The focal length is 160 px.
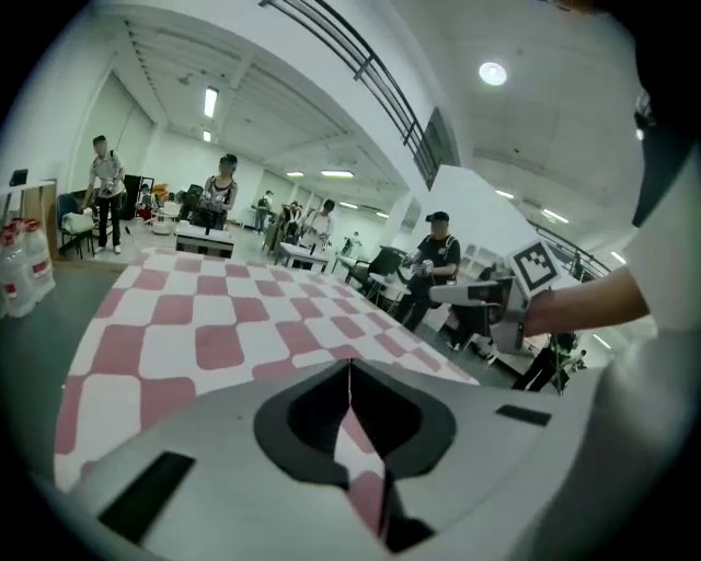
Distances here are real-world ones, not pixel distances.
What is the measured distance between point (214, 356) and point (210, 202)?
205.6 cm

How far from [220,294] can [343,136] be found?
3.343 meters

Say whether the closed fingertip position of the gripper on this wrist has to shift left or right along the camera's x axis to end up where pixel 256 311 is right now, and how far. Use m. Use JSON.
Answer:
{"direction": "left", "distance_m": 0.190}

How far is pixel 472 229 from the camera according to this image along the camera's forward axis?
9.928 feet

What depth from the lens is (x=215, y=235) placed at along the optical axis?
1439 mm

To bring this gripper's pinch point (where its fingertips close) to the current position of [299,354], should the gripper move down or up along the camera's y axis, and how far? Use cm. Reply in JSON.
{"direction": "down", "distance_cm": 6.9}

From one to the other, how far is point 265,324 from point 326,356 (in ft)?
0.410

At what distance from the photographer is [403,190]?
326.8cm

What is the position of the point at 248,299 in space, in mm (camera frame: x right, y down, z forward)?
(-214, 42, 318)

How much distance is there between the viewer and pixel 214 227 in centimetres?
160.1

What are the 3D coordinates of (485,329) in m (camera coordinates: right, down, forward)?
(0.223, 0.081, 0.220)

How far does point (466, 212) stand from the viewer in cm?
314.1

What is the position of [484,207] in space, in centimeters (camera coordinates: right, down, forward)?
(300.0, -160.1, 289.5)

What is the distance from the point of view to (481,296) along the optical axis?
0.199 meters

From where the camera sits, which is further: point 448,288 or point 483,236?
point 483,236

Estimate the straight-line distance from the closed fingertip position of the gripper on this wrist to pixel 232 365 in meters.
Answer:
0.183

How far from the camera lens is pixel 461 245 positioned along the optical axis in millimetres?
3139

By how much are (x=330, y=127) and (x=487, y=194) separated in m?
3.607

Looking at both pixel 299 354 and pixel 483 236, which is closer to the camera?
pixel 299 354

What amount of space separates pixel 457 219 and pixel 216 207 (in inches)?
171.40

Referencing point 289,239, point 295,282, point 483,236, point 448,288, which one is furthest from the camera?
point 289,239

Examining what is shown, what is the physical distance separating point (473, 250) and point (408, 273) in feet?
5.541

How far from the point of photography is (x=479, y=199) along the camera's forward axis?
297.9 centimetres

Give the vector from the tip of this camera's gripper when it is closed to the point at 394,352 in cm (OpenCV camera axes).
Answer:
(10.1, 12.0, 25.8)

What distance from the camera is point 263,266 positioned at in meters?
0.512

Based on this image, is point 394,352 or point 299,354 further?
point 394,352

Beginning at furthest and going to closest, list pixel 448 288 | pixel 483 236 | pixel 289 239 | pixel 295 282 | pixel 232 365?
pixel 289 239
pixel 483 236
pixel 295 282
pixel 448 288
pixel 232 365
